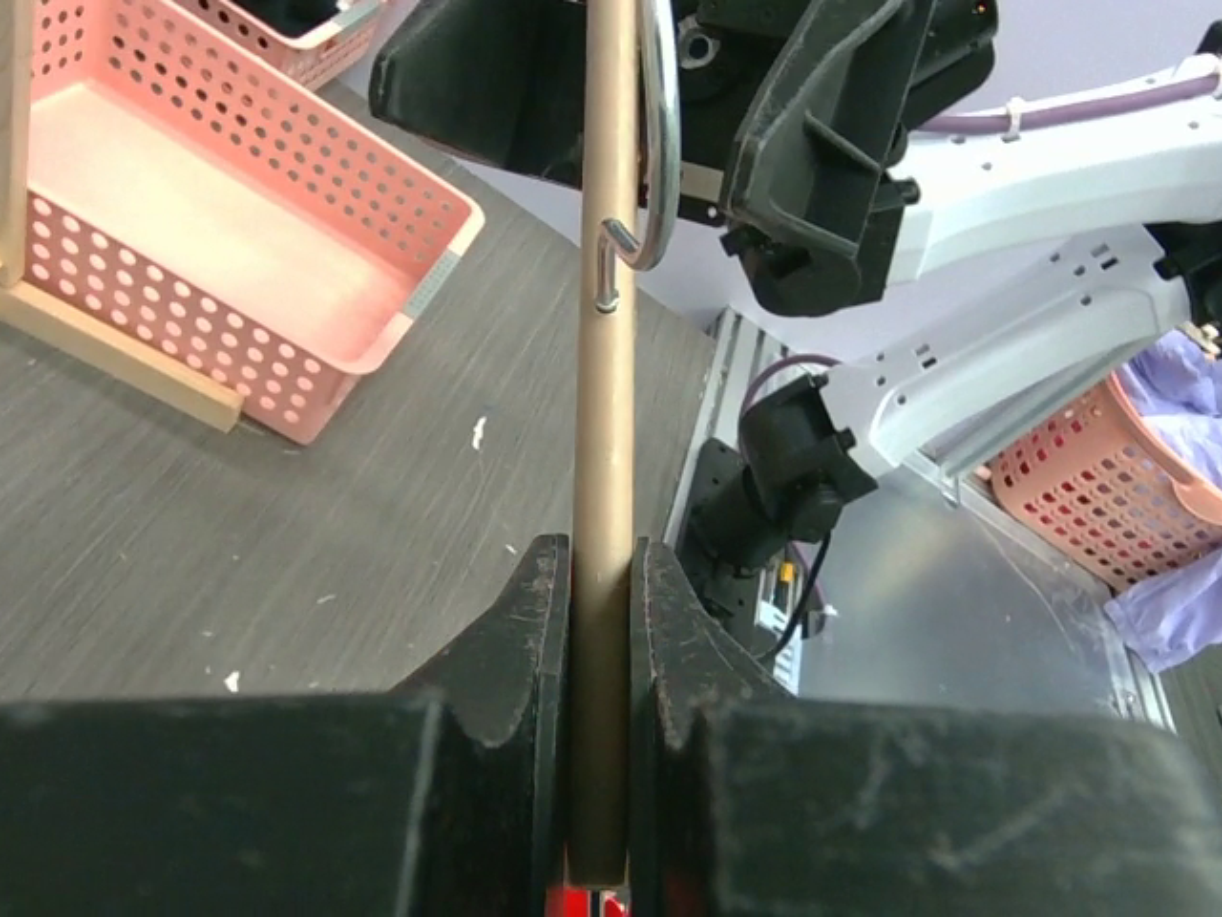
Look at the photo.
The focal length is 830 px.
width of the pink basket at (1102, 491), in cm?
20.7 cm
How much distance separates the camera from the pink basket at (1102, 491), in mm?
833 mm
